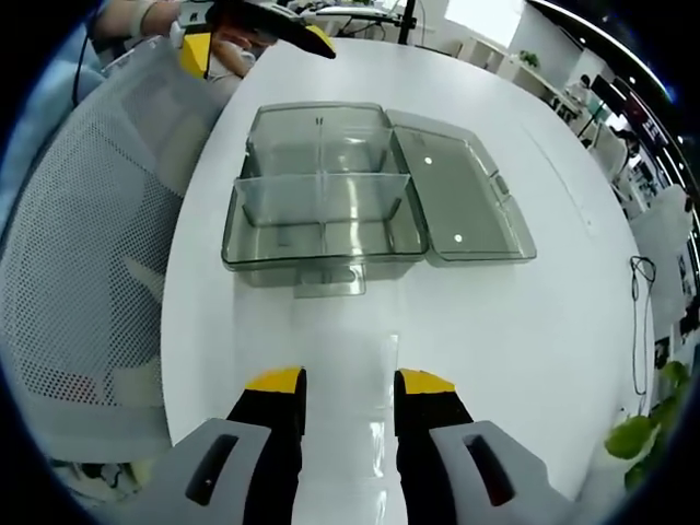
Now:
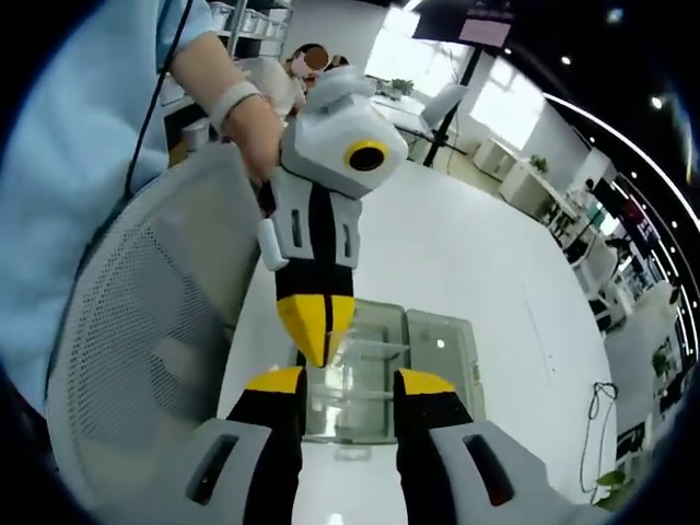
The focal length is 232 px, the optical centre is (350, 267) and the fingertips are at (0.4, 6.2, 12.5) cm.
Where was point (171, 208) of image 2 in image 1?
[115, 103]
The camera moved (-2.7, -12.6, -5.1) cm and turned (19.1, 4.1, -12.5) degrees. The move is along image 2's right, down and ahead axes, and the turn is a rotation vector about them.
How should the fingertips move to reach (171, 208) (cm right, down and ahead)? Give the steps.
Match in image 1: (115, 103)
Lens distortion: too large to triangulate
Depth by eye ~ 18.9 cm
Right of the camera ~ -19.4 cm
Down from the camera ~ -6.4 cm
Offset = (right, down, depth) - fingertips = (-19.4, -6.4, 18.9) - (0.4, 6.2, 12.5) = (-19.8, -12.6, 6.4) cm
Between the fingers? no
